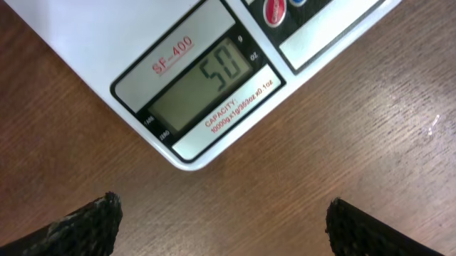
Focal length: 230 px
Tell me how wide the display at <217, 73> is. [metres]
Around 0.018 metres, I'd say.
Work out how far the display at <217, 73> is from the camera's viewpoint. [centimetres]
It's about 11.2 centimetres away.
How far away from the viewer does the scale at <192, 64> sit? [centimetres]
I'd say 10.9 centimetres.
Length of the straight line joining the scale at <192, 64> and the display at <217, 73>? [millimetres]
Just about 13 millimetres.
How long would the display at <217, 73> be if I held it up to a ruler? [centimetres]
I'd say 5.1 centimetres.
